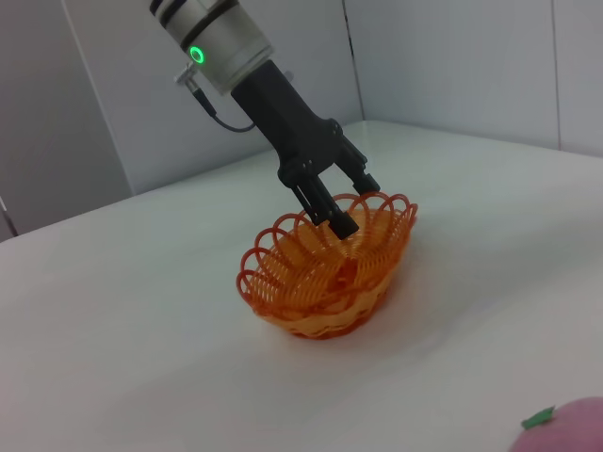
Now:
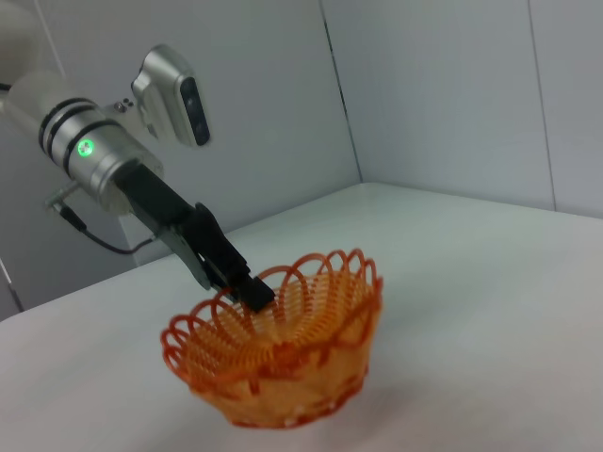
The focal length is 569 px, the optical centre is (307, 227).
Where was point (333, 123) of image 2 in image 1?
[337, 57]
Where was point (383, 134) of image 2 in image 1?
[389, 69]
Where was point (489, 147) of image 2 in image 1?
[497, 83]
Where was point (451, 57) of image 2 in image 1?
out of view
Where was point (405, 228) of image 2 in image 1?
[407, 164]
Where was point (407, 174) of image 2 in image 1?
[411, 112]
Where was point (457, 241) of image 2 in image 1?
[459, 177]
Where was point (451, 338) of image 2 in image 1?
[449, 266]
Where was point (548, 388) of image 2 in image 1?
[544, 313]
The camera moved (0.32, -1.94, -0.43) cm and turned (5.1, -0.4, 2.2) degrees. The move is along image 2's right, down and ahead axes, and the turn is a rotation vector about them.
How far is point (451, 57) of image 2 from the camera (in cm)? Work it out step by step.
Same point in image 1: out of view, so can't triangulate
Estimated depth ≈ 67.5 cm
